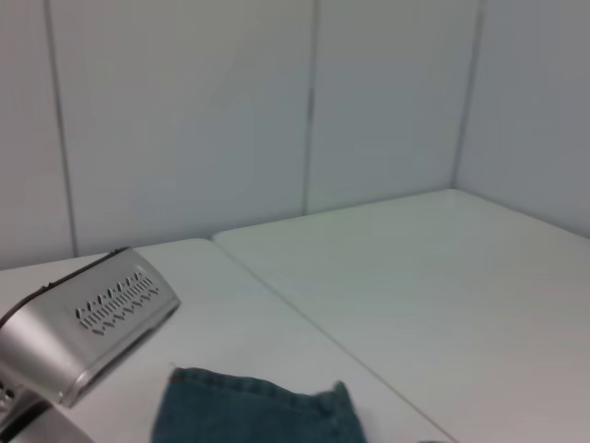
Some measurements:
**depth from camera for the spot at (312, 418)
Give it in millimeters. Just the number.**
513

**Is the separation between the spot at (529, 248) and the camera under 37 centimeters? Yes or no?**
no

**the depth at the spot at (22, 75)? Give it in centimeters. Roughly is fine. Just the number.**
69

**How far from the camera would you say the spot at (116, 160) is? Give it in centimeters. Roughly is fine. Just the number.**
78

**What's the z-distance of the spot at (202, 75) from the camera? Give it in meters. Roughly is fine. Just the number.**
0.80

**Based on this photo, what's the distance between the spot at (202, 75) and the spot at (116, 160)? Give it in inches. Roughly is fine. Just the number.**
7

